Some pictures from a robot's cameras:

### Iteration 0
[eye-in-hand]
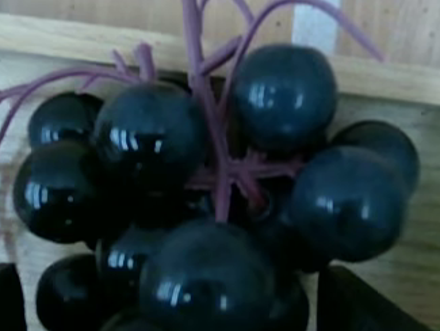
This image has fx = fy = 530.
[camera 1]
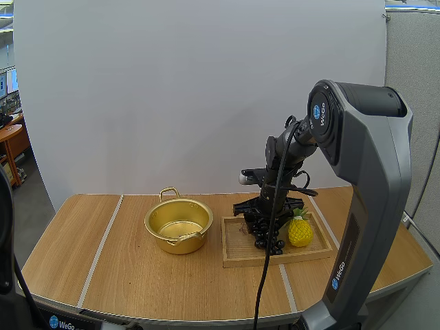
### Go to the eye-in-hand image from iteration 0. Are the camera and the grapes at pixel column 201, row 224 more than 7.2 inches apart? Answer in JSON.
{"estimate": false}


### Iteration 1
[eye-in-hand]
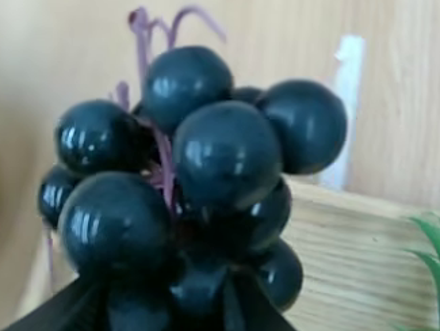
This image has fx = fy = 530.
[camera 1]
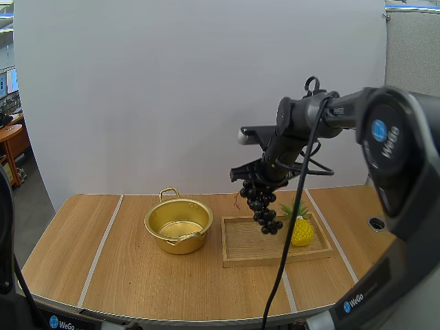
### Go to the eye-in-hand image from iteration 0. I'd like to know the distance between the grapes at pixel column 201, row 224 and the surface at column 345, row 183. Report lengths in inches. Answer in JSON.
{"estimate_in": 1.0}

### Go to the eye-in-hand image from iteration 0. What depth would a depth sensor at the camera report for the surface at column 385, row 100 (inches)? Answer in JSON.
{"estimate_in": 4.8}

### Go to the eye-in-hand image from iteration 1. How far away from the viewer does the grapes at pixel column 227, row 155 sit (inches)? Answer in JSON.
{"estimate_in": 4.2}

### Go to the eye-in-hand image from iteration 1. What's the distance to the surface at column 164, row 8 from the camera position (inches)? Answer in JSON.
{"estimate_in": 12.2}

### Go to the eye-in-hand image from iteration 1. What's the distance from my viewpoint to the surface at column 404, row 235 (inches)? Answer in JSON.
{"estimate_in": 10.4}

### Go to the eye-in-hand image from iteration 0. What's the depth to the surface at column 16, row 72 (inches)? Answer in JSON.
{"estimate_in": 5.3}

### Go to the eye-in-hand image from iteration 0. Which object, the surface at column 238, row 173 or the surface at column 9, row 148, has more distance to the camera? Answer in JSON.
{"estimate": "surface at column 9, row 148"}

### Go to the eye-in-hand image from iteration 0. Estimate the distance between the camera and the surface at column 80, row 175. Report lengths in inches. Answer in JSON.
{"estimate_in": 4.0}

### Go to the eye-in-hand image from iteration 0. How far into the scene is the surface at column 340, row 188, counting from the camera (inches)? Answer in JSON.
{"estimate_in": 3.6}

